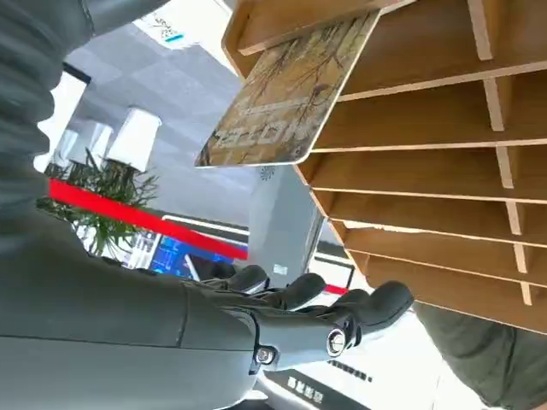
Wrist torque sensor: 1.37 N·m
Query: distance from the card near (291,95) to point (450,108)?
Result: 6.4 centimeters
Query: What's the z-distance of the card near (291,95) from the camera?
Result: 11.4 centimeters
Query: depth of point (339,257)
Result: 574.5 centimeters
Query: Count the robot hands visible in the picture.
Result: There is one robot hand.
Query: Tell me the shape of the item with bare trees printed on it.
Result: Rectangular with rounded corners
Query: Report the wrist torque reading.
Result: The wrist torque is 1.37 N·m.
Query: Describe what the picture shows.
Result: A dark grey robot hand reaches out near a wooden shelving unit with a tree-patterned card on it, in a room with a plant and a red band in the background.
